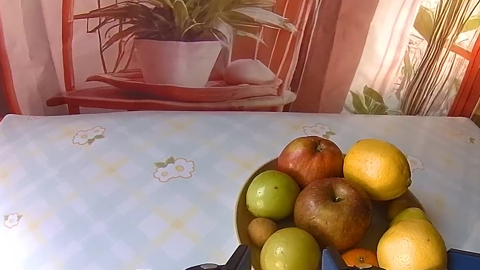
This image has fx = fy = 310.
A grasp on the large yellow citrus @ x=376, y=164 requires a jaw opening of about 6.4 cm.
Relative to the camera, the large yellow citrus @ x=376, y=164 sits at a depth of 25.6 cm.
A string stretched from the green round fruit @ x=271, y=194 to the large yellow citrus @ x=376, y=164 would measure 9.4 cm.
